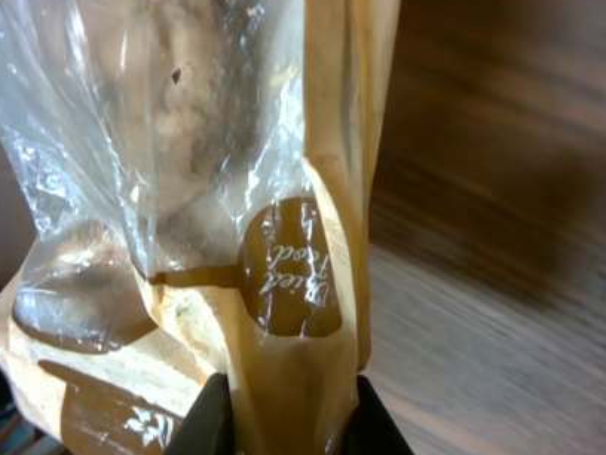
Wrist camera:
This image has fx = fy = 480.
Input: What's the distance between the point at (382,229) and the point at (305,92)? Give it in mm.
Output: ~93 millimetres.
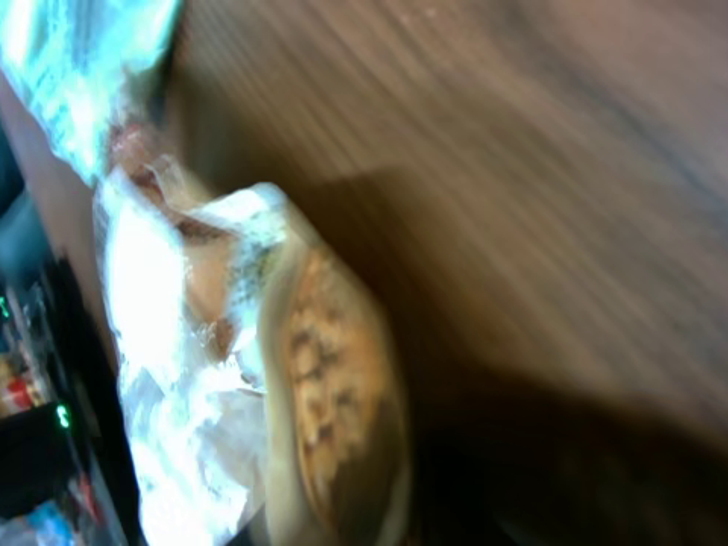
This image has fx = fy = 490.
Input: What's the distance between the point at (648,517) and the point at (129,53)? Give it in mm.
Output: ~168 millimetres.
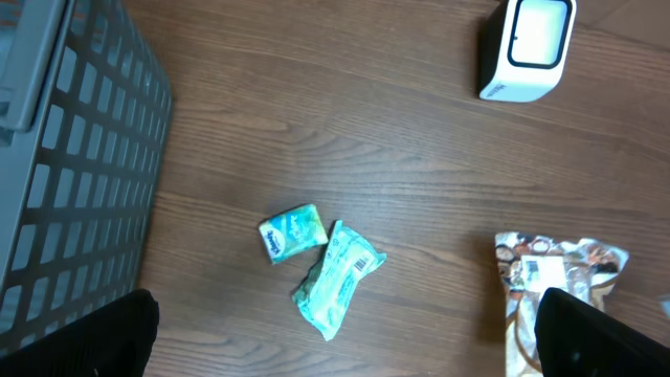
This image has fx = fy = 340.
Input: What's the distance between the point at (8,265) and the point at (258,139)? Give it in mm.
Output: ~305 millimetres.
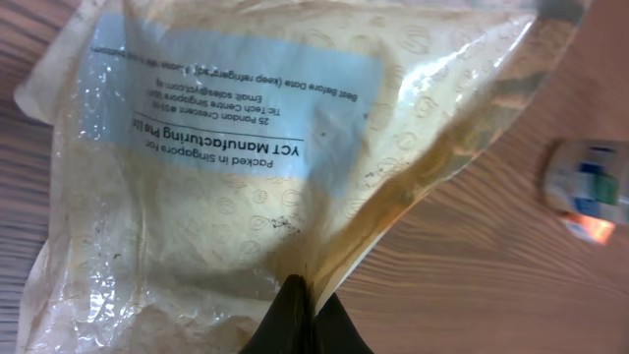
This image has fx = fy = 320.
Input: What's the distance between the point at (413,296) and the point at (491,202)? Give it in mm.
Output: ~106 millimetres.
